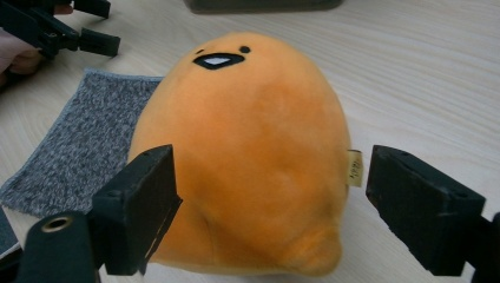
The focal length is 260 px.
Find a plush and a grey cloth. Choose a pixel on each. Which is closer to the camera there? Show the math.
Plush: at (263, 205), depth ≈ 10.3 cm
Grey cloth: at (77, 159), depth ≈ 23.1 cm
Comparison: 10.3 < 23.1
Closer: plush
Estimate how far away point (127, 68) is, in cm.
29.4
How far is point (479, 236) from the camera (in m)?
0.062
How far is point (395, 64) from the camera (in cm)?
23.3
